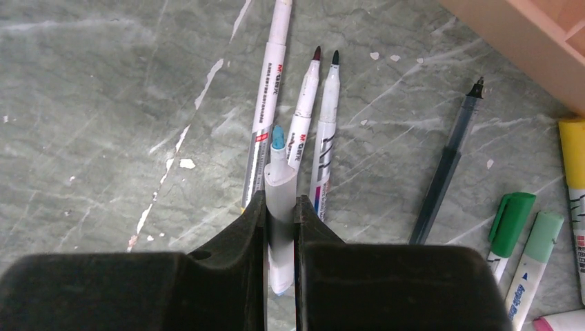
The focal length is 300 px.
### Let me know the length of the green cap at pixel (x=517, y=203). (Unit: cm)
4.1 cm

### how far away is the pen at pixel (x=468, y=110) from the green cap at pixel (x=517, y=203)
(Unit: cm)
6.5 cm

### So how far away from us is the green cap at pixel (x=517, y=203) in this picture in cm?
17.2 cm

### How far away from the viewer does the pen at pixel (x=468, y=110) sit in cm?
15.8 cm

